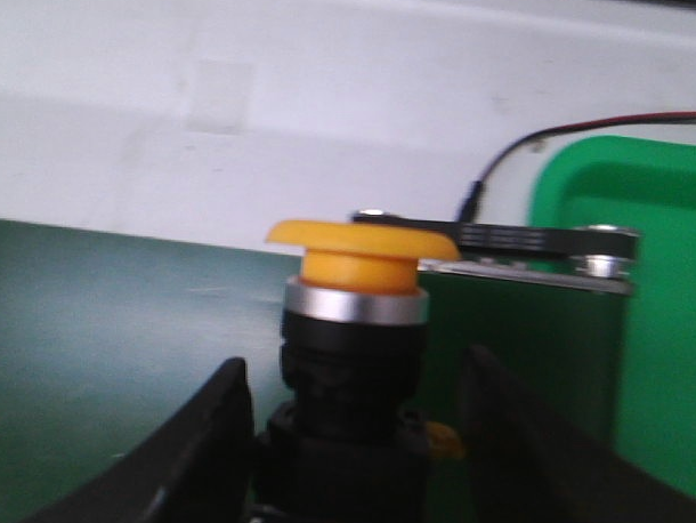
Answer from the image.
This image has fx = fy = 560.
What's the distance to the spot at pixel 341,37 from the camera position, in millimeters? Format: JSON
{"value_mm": 305}
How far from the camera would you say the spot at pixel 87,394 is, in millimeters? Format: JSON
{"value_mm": 208}
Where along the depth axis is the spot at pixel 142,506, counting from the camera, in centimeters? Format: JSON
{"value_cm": 6.7}
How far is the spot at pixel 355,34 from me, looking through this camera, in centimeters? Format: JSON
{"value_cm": 30.6}
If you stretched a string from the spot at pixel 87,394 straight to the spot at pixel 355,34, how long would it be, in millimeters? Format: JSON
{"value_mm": 222}
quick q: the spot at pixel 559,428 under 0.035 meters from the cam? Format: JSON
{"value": false}
